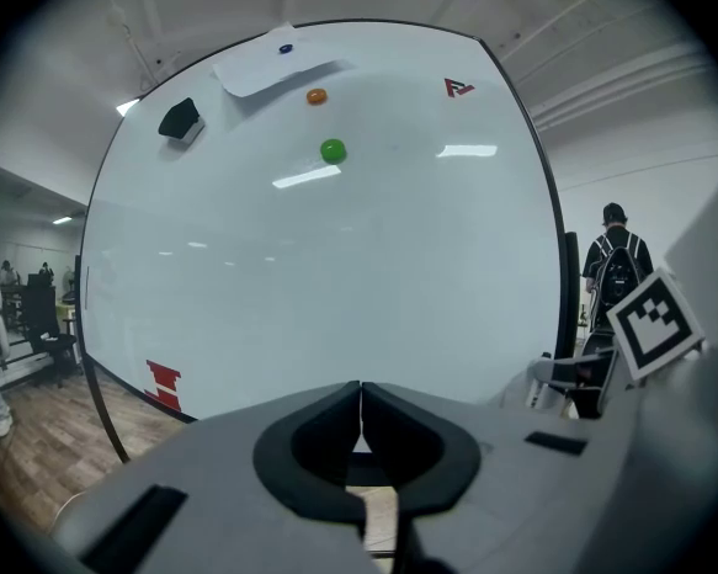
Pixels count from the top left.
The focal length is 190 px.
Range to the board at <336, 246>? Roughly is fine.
21 cm.
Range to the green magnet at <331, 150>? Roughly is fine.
20 cm.
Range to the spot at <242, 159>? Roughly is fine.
21 cm.
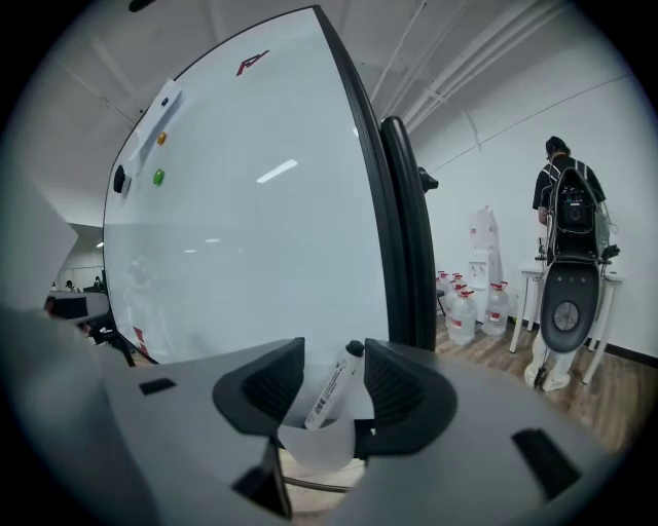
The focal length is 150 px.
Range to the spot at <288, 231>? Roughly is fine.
13 cm.
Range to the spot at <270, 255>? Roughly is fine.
14 cm.
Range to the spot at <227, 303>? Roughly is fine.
14 cm.
